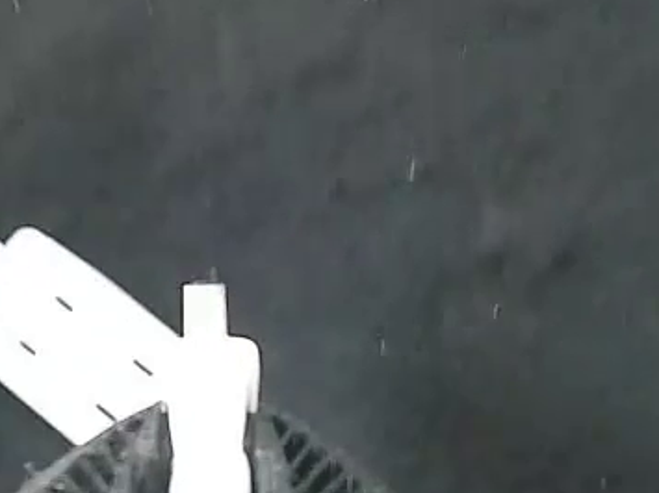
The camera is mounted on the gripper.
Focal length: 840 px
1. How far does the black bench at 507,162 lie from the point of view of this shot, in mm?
201 mm from the camera.
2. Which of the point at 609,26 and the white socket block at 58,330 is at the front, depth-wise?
Pretty sure it's the white socket block at 58,330.
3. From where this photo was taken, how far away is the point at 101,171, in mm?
About 194 mm from the camera.
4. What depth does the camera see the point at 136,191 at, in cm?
Depth: 19.4 cm.
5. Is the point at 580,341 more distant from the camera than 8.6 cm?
yes
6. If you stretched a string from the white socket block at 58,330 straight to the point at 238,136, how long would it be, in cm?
Estimated: 6.2 cm.
